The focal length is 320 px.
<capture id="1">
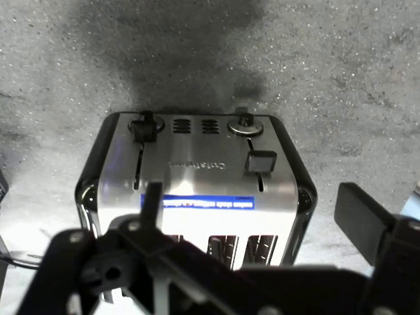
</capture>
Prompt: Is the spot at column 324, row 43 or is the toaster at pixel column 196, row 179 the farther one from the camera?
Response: spot at column 324, row 43

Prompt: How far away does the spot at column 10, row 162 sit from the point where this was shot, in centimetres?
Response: 51.7

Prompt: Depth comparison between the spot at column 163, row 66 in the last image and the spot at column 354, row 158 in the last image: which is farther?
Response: spot at column 354, row 158 in the last image

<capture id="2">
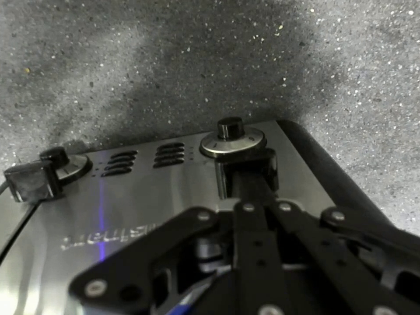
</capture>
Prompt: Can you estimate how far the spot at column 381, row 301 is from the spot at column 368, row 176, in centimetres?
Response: 28.8

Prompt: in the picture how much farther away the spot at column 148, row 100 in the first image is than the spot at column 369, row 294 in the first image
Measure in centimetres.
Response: 39.5

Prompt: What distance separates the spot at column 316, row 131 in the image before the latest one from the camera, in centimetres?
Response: 53.8

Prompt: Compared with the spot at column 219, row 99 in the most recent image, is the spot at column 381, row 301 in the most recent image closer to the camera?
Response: yes

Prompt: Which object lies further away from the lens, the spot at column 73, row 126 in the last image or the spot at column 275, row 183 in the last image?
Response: spot at column 73, row 126 in the last image

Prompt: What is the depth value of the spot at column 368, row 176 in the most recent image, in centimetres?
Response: 33.6

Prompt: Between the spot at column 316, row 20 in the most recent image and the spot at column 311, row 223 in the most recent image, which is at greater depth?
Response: spot at column 316, row 20 in the most recent image

